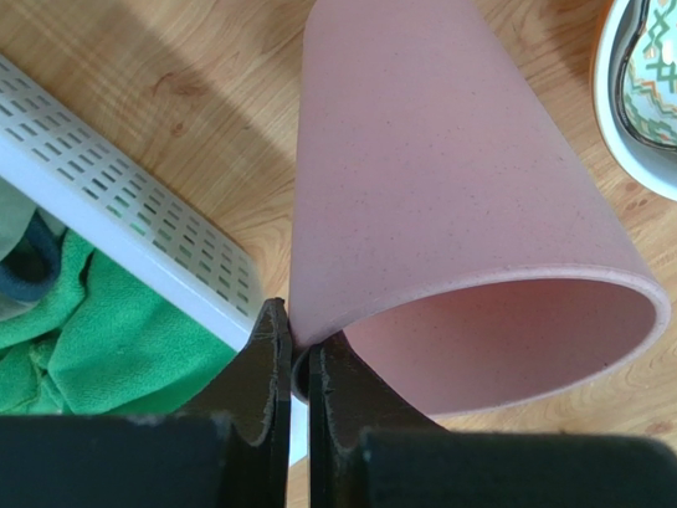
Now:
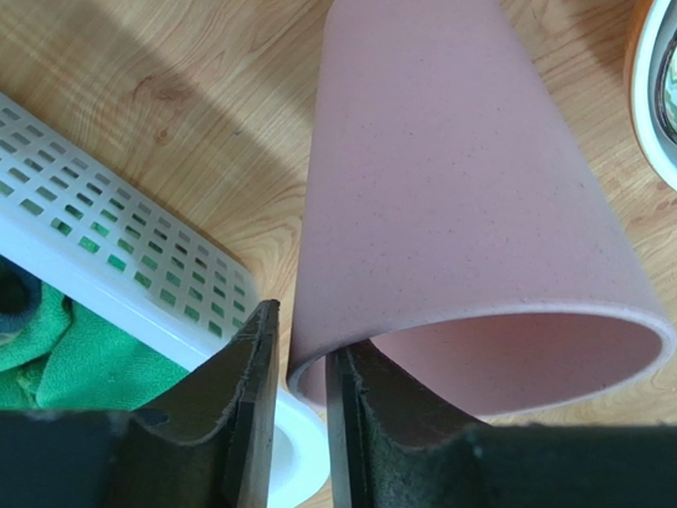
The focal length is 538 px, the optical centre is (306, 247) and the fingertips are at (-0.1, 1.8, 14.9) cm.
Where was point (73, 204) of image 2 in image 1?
[98, 178]
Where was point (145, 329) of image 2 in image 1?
[169, 285]
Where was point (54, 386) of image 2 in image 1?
[66, 356]
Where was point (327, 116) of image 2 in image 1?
[311, 104]
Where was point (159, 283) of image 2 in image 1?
[173, 252]
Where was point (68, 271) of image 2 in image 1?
[104, 226]
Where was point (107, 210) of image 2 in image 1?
[127, 188]
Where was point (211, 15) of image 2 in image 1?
[229, 19]
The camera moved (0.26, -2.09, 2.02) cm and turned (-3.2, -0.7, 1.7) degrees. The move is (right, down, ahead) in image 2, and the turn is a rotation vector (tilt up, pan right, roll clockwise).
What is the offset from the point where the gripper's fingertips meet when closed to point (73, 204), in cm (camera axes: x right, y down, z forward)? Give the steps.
Same point in image 1: (98, 178)
Lens distortion: small
With the camera's turn undone = (98, 178) rotated by (3.2, 0.7, -1.7) degrees = (101, 154)
Disparity in y = 154 − 204 = -50 px
Pixels from centre = 154 − 247 = -93 px
Depth = (focal length × move down − pixels from centre × move ahead) / disparity = (538 × (-2.09) − (-93) × 2.02) / (-50) = (-1124.42 − (-187.86)) / (-50) = -936.56 / (-50) = 18.7 cm
Right of the camera = (x − centre x) × depth / focal length = (73 − 306) × 18.7 / 538 = -8.1 cm
Down from the camera = (y − centre y) × depth / focal length = (204 − 247) × 18.7 / 538 = -1.5 cm
Offset = (right, down, depth) − fingertips = (-8.1, -1.5, 18.7) − (-0.1, 1.8, 14.9) = (-8.0, -3.3, 3.8) cm
If I closed now, would that point be between the fingertips? no
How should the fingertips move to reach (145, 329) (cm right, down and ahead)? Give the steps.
Same point in image 1: (169, 285)
Lens distortion: small
With the camera's turn undone = (169, 285) rotated by (3.2, 0.7, -1.7) degrees = (177, 259)
Disparity in y = 259 − 329 = -70 px
Pixels from centre = 259 − 247 = 12 px
Depth = (focal length × move down − pixels from centre × move ahead) / disparity = (538 × (-2.09) − 12 × 2.02) / (-70) = (-1124.42 − 24.24) / (-70) = -1148.66 / (-70) = 16.4 cm
Right of the camera = (x − centre x) × depth / focal length = (145 − 306) × 16.4 / 538 = -4.9 cm
Down from the camera = (y − centre y) × depth / focal length = (329 − 247) × 16.4 / 538 = 2.5 cm
Offset = (right, down, depth) − fingertips = (-4.9, 2.5, 16.4) − (-0.1, 1.8, 14.9) = (-4.8, 0.7, 1.5) cm
If I closed now, would that point be between the fingertips? maybe
